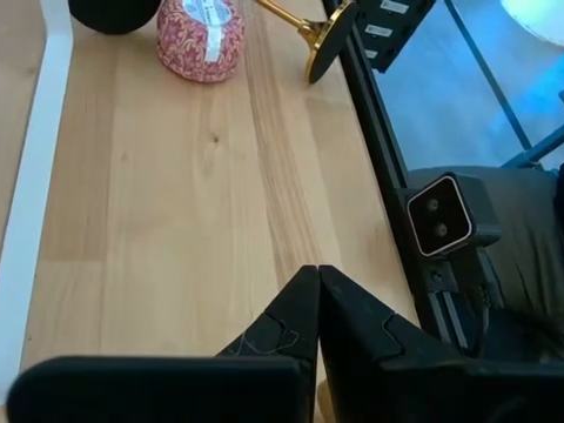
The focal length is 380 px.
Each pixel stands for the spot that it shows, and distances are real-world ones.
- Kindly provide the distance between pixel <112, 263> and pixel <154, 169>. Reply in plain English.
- approx 0.065 metres
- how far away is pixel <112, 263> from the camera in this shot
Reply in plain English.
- Around 0.200 metres.
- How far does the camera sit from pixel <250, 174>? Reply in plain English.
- The camera is 0.259 metres from pixel <250, 174>.
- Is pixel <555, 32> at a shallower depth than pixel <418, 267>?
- no
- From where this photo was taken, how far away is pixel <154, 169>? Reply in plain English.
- 0.236 metres, roughly.
